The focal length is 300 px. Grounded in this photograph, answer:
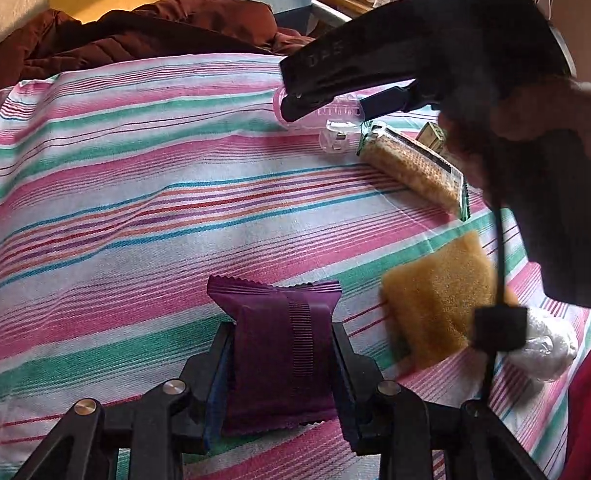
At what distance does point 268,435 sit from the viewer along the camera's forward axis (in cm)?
9.9

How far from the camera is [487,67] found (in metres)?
0.073

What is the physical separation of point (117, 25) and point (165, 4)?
80mm

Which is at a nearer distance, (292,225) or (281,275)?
(281,275)

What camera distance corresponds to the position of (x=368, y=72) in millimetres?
113

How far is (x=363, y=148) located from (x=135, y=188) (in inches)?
6.43

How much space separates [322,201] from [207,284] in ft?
0.297

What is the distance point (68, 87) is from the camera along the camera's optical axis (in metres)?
0.193

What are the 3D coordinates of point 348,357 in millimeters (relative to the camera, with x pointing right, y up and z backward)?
(18, -38, -93)

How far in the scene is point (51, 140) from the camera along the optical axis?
0.152 meters

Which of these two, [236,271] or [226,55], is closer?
[236,271]

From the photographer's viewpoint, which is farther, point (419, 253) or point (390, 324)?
point (419, 253)

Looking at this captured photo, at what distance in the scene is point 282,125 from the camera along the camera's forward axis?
0.223m

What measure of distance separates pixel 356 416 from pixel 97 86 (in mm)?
299

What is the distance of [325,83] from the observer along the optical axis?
128 mm

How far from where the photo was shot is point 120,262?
12.4 cm

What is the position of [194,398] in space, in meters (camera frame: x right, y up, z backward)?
(-0.027, -0.043, -0.070)

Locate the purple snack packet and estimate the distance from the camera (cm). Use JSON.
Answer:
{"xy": [280, 357], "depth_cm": 10.1}
